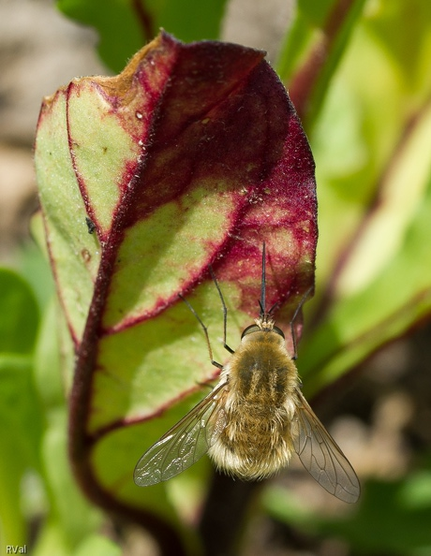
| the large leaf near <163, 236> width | 0.018 m |
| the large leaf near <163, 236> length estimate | 0.031 m |
